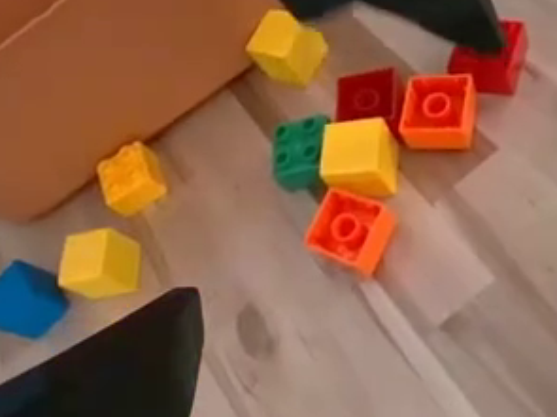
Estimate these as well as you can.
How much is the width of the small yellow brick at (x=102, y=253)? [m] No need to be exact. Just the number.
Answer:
0.04
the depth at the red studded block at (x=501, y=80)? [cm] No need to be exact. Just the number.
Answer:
30
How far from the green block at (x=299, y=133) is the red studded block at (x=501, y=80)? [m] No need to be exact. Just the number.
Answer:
0.11
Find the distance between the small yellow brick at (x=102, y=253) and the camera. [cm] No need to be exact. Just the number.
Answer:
33
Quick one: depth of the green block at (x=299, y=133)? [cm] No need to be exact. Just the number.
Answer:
33
